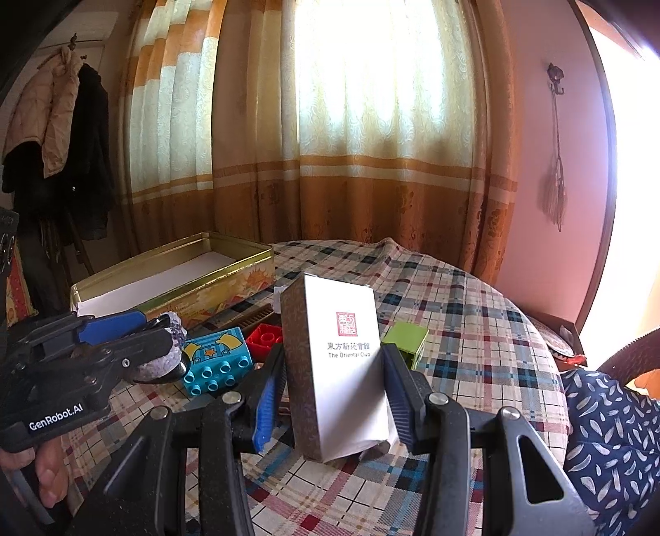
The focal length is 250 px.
How much jaw opening does the white carton near x=338, y=367 require? Reply in plain English.
Answer:
The span of the white carton near x=338, y=367 from edge to edge is 4.1 centimetres.
